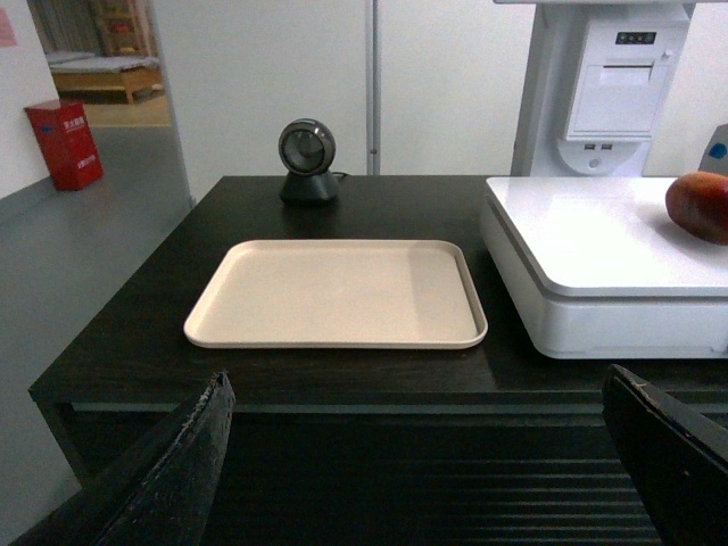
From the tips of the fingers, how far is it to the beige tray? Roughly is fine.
415 mm
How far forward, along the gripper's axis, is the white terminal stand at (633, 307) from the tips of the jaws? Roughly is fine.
235 mm
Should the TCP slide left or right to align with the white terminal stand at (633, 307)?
Right
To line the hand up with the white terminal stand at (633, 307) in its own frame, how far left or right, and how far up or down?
Right by 208 mm, down by 136 mm
